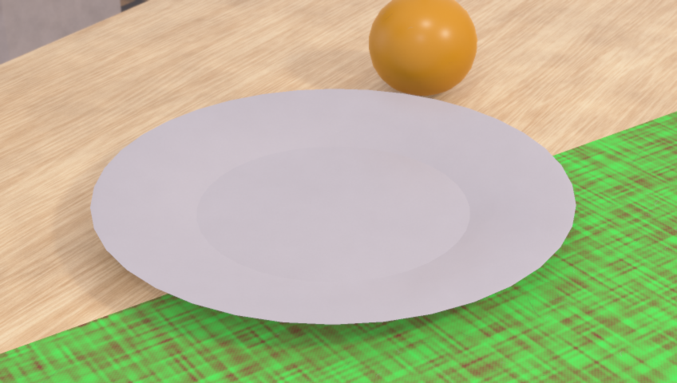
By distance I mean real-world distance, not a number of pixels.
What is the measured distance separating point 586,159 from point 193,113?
228 millimetres

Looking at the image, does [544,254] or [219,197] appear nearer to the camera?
[544,254]

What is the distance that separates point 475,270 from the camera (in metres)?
0.555

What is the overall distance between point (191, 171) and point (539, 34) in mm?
317

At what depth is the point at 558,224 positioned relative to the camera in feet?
1.914

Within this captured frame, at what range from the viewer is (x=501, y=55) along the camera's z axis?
81.7cm

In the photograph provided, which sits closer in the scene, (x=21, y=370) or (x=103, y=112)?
(x=21, y=370)

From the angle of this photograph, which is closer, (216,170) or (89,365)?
(89,365)

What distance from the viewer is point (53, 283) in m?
0.569

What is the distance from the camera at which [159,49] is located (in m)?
0.828

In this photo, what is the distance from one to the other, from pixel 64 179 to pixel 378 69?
0.680 feet

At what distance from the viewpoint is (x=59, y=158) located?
26.91 inches

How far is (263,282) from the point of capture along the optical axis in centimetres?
55.4

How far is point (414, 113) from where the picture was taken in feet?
2.302

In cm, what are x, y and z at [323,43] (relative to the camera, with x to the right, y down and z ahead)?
(-1.0, -10.4, 83.7)

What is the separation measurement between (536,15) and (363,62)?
157 mm

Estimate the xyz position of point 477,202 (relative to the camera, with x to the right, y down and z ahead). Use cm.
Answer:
(7.3, 0.6, 62.5)

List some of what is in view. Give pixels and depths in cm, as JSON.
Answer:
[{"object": "plate", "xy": [333, 206], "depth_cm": 62.5}]
